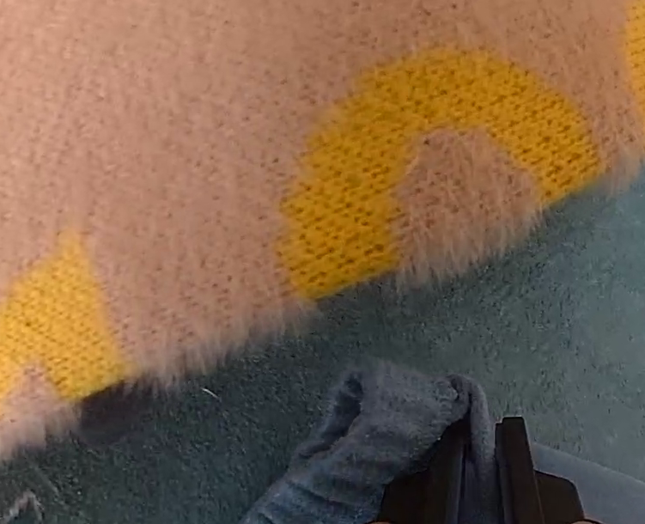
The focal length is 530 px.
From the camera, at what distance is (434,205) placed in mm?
78

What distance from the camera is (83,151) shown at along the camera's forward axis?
0.077 m

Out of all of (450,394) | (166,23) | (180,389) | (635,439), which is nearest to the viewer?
(166,23)

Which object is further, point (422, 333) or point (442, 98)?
point (422, 333)

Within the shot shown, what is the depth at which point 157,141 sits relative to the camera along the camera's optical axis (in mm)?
77

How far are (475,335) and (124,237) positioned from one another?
0.446ft

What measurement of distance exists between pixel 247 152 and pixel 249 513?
0.101 metres

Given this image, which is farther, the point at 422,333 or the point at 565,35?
the point at 422,333

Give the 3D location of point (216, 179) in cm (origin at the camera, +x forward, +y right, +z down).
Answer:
(7.8, -1.6, -1.2)

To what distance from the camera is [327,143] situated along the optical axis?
77 mm

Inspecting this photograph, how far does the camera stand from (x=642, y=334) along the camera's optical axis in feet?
0.652

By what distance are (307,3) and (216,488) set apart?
0.122 metres

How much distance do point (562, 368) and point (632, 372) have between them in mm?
38

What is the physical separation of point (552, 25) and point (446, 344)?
0.121 metres

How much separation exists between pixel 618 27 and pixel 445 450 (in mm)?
93

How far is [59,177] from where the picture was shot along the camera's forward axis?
0.255 feet

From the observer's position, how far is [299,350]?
164 millimetres

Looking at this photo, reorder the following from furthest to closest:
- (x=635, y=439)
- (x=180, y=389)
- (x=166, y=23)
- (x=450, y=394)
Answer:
(x=635, y=439) → (x=180, y=389) → (x=450, y=394) → (x=166, y=23)

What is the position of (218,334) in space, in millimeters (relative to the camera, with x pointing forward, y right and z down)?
(83, -17, 11)

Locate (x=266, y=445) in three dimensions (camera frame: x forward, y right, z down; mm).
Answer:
(147, -18, 52)

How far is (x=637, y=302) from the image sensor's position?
207 millimetres

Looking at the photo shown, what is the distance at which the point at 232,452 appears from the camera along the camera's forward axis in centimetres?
14.4

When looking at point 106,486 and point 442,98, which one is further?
point 106,486
